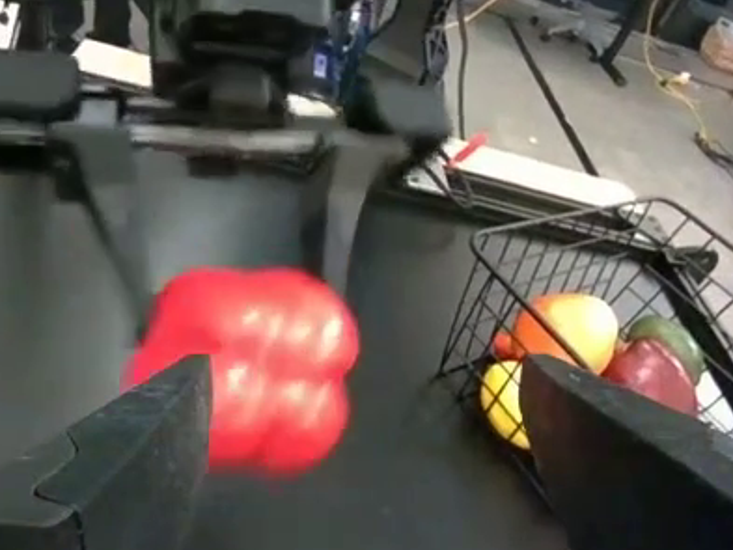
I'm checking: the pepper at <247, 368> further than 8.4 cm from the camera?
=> Yep
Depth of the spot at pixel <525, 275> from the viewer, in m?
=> 0.645 m
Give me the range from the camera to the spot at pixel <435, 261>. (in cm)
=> 61.0 cm
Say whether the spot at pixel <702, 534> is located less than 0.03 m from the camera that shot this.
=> Nope
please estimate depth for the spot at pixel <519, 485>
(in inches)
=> 17.3 in
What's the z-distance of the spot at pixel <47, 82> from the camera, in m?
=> 0.196 m
